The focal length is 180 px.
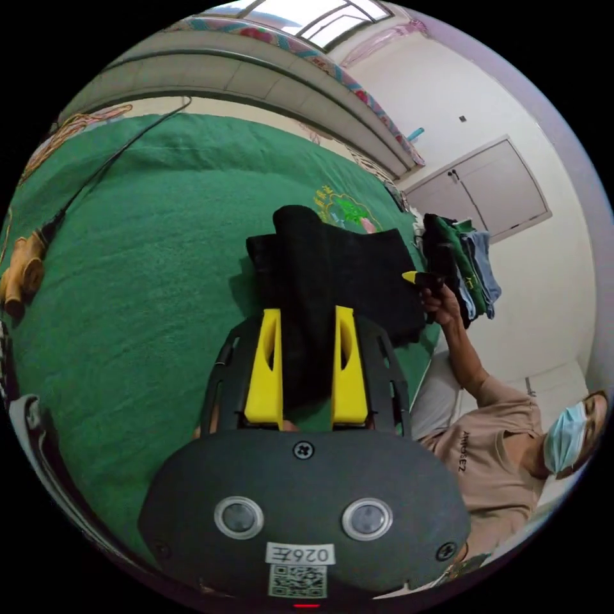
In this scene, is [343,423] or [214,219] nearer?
[343,423]

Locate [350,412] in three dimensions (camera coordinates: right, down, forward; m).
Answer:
(0.016, 0.039, 0.063)

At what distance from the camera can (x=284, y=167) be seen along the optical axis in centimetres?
27.4

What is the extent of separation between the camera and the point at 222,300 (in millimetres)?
157

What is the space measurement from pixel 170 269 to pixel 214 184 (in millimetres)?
142

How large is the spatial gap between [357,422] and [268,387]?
4.0 cm

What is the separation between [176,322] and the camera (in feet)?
0.418

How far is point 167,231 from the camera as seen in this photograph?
13.7 cm

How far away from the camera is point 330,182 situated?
35.6 cm

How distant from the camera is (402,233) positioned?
58.4cm

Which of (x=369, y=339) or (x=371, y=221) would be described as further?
(x=371, y=221)

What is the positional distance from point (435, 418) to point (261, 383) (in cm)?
59.3

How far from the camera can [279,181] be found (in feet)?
0.856

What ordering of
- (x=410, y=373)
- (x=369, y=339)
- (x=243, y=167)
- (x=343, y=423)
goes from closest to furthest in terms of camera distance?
(x=343, y=423)
(x=369, y=339)
(x=243, y=167)
(x=410, y=373)

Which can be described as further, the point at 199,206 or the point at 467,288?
the point at 467,288

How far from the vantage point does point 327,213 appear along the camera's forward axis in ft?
1.020

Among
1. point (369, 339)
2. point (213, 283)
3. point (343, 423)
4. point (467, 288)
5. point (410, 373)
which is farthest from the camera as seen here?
point (467, 288)

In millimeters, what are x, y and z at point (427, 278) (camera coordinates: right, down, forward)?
(231, -67, 308)

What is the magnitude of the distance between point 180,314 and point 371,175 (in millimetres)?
810

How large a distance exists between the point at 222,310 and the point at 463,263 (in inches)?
31.09

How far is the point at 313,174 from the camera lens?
1.059 ft

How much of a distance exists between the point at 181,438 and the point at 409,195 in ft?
8.717

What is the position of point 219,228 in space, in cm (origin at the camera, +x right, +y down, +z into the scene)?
(-10.2, -9.3, 17.3)
